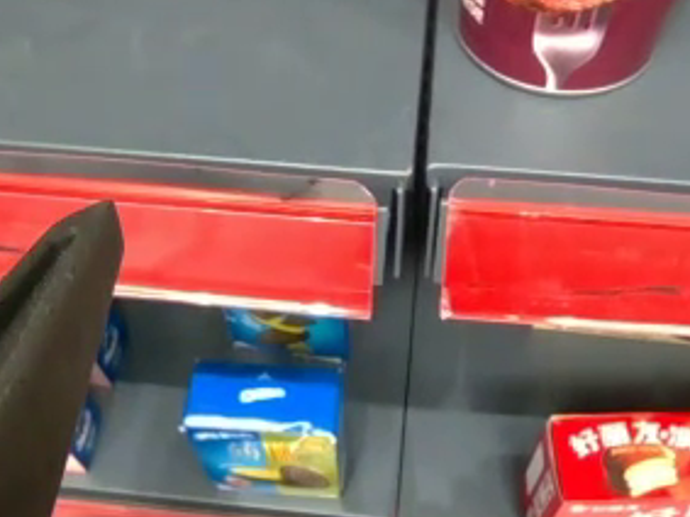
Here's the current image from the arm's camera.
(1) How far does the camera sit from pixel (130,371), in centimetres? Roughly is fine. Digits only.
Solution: 63
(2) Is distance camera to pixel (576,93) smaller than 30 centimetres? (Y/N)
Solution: Y.
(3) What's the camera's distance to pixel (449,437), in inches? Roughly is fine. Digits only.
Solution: 23
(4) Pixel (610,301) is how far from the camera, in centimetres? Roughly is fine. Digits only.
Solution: 23
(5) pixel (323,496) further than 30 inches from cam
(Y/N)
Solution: N.
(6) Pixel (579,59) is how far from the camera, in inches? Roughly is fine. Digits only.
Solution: 9
